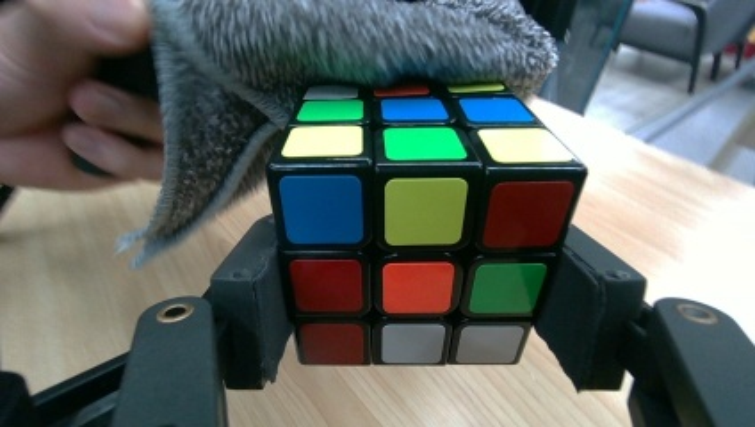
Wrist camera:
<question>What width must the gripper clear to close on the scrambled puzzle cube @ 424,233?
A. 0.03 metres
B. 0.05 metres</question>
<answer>B. 0.05 metres</answer>
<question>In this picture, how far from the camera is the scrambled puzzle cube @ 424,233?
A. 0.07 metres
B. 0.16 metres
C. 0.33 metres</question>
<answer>A. 0.07 metres</answer>
